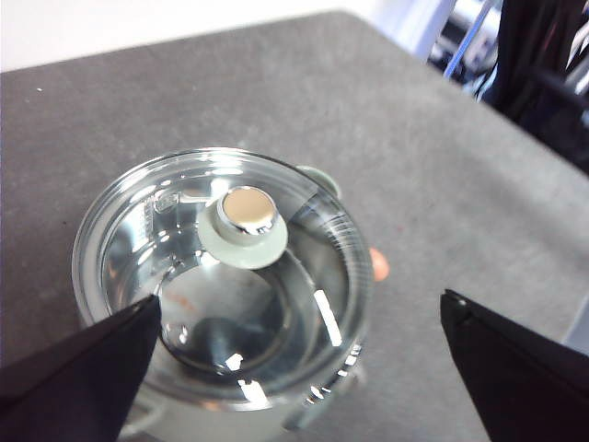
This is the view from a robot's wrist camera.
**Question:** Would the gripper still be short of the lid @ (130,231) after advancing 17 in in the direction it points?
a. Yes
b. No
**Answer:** b.

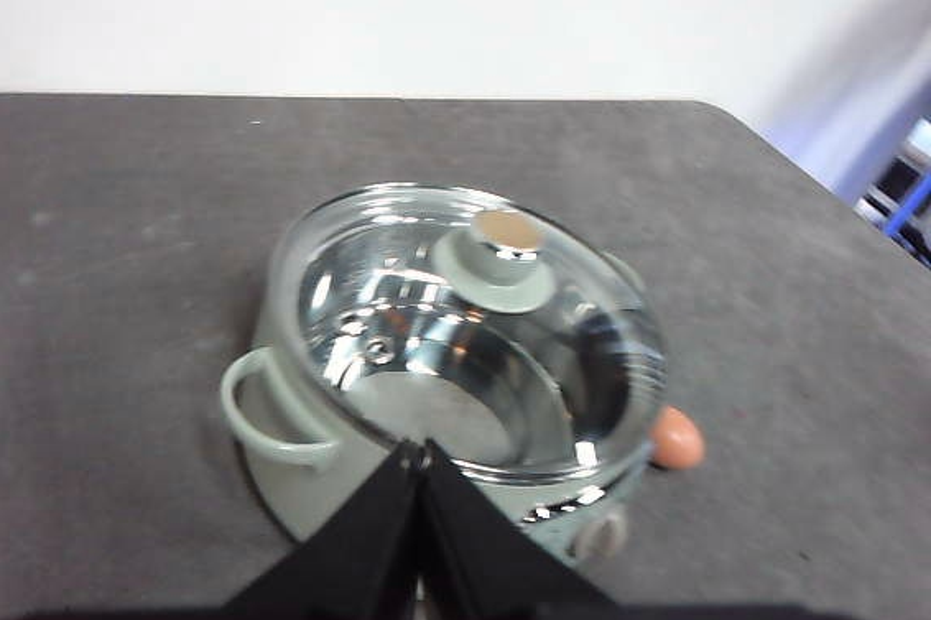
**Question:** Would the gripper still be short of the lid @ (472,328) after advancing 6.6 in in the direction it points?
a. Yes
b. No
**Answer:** a.

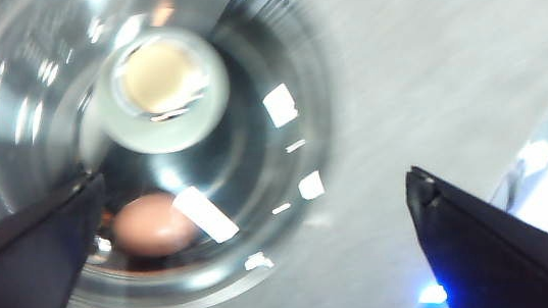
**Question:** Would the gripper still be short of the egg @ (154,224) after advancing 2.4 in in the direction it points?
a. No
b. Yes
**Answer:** b.

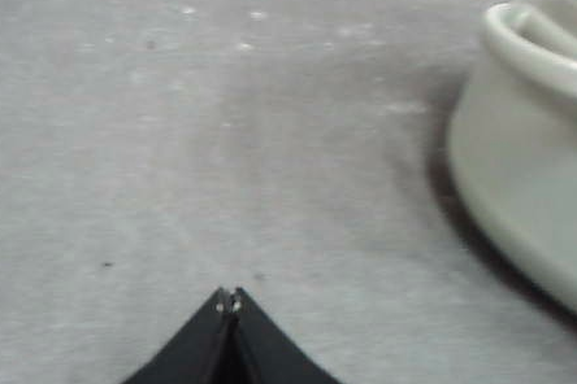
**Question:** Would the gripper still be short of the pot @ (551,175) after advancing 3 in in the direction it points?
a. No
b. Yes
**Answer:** b.

